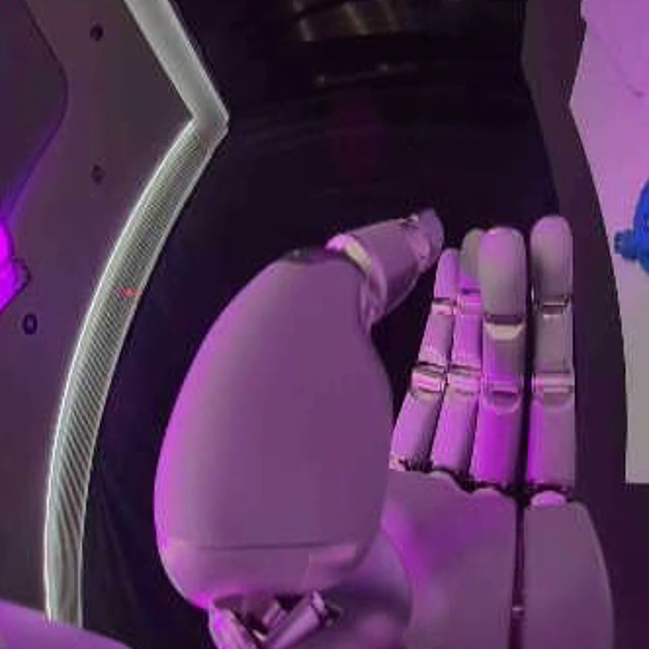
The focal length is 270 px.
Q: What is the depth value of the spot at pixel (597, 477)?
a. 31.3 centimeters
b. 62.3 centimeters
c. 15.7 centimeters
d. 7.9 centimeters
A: c. 15.7 centimeters
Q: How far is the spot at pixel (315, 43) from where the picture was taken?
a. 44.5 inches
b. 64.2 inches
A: a. 44.5 inches
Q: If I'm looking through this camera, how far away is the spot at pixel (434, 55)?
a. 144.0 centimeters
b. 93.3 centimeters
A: b. 93.3 centimeters
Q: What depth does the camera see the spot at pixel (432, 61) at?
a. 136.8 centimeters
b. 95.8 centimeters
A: b. 95.8 centimeters
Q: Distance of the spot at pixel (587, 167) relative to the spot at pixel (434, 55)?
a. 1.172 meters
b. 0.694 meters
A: a. 1.172 meters
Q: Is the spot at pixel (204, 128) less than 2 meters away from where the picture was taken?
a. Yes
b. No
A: a. Yes
